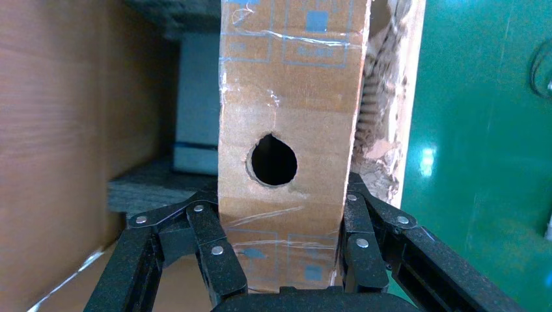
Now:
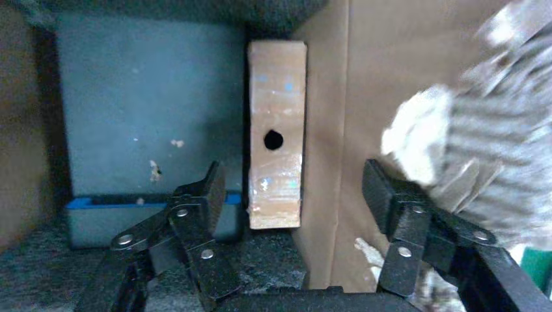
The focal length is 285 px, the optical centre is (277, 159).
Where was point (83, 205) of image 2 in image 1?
[181, 147]
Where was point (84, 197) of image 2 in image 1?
[182, 143]
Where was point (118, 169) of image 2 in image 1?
[203, 128]
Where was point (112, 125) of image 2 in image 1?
[203, 100]
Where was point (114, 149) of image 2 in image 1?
[202, 115]
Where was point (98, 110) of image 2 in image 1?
[197, 90]
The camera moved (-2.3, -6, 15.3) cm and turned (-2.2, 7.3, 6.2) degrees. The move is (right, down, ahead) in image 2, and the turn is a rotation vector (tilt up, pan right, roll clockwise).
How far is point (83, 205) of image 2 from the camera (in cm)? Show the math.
Same point in image 1: (181, 147)
Lens distortion: small
Corrected for the turn = (181, 147) rotated by (2.2, -7.3, -6.2) degrees = (137, 148)
Shift in y = 148 - 205 = -57 px
Pixels from centre = 148 - 159 = -11 px
Depth = (focal length * move down - pixels from centre * move ahead) / shift = (285 * (-6) - (-11) * 15.3) / (-57) = (-1710 - (-168.3)) / (-57) = -1541.7 / (-57) = 27.0 cm
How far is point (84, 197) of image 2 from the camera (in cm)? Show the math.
Same point in image 1: (182, 143)
Lens distortion: small
Corrected for the turn = (182, 143) rotated by (2.2, -7.3, -6.2) degrees = (138, 144)
Shift in x = 138 - 84 = 54 px
Pixels from centre = 138 - 277 = -139 px
Depth = (focal length * move right - pixels from centre * move ahead) / shift = (285 * (-2.3) - (-139) * 15.3) / 54 = (-655.5 - (-2126.7)) / 54 = 1471.2 / 54 = 27.2 cm
